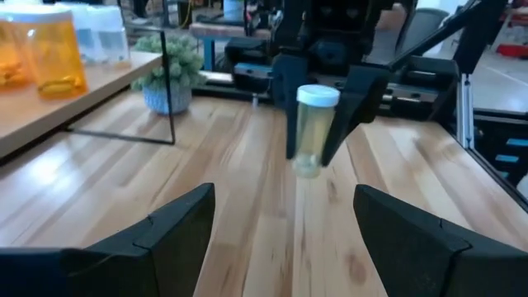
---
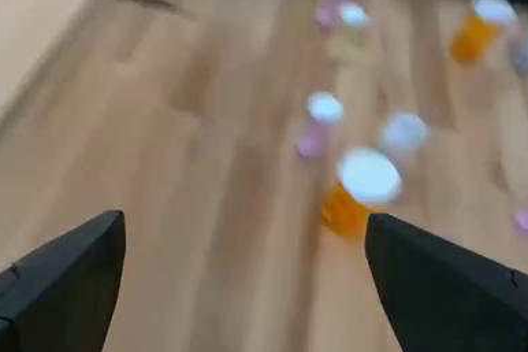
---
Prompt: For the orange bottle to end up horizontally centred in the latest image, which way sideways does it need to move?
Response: Left.

